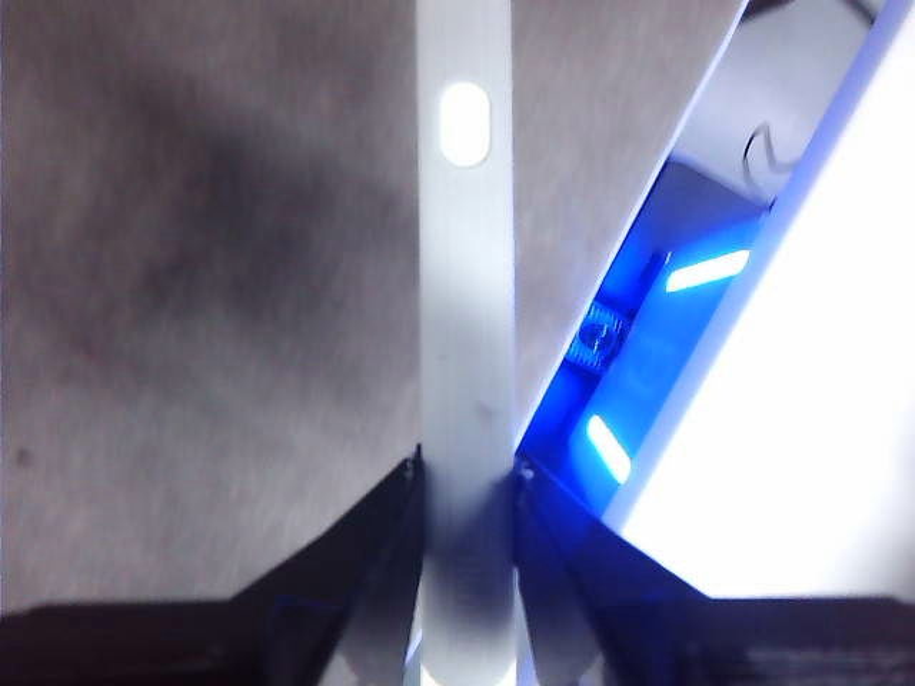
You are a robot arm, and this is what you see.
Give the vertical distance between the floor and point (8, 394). approximately 0.0 centimetres
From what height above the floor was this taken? approximately 23.3 centimetres
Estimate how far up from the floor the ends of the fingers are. approximately 11.2 centimetres
